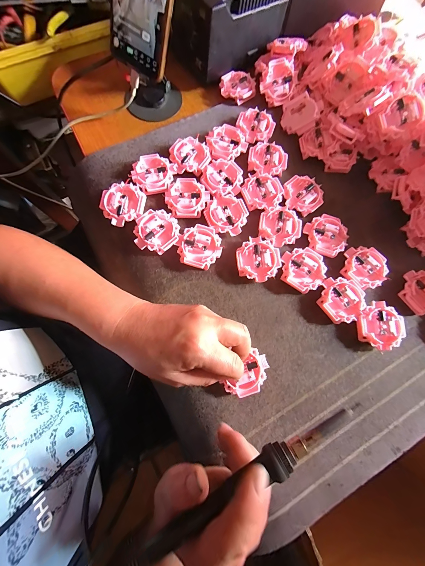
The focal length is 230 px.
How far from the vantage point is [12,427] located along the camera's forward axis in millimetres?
190

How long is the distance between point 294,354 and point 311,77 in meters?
0.39

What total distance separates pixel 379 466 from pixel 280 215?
30.2 centimetres

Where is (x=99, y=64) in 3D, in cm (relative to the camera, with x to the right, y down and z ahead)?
(-15.8, -30.7, 31.9)

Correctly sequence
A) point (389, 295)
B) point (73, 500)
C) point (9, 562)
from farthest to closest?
point (389, 295) > point (73, 500) > point (9, 562)

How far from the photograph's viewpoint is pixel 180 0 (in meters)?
0.29

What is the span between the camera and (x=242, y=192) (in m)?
0.30

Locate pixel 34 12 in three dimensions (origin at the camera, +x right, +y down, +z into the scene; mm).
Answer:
(-279, -424, 357)

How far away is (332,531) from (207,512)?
2.349 ft

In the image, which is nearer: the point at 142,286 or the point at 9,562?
the point at 9,562

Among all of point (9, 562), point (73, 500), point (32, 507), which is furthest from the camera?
point (73, 500)

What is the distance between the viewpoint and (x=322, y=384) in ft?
0.85

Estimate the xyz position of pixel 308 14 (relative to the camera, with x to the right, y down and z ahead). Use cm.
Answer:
(14.5, -40.6, 34.4)

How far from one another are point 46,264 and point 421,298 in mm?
430

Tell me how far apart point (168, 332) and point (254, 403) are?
0.444 ft

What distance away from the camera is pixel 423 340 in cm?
28.0

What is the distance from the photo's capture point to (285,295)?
11.03 inches

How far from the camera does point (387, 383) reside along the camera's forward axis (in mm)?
266

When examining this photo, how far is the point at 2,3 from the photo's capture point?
0.32 meters

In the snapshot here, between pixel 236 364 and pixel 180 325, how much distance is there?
0.202 ft

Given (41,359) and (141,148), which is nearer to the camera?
(41,359)

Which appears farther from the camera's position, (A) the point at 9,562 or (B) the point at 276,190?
(B) the point at 276,190

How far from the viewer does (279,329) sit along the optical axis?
0.27 meters
